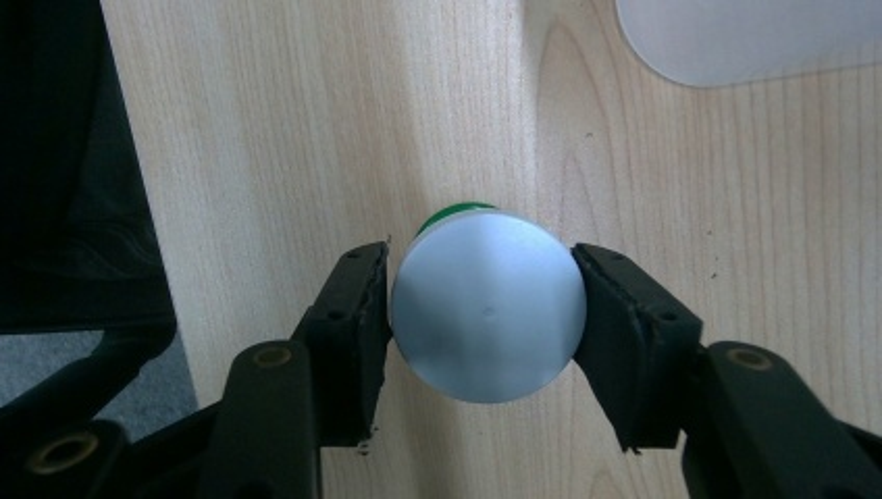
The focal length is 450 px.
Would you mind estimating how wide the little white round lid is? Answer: roughly 37 millimeters
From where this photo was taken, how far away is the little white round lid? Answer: roughly 86 millimeters
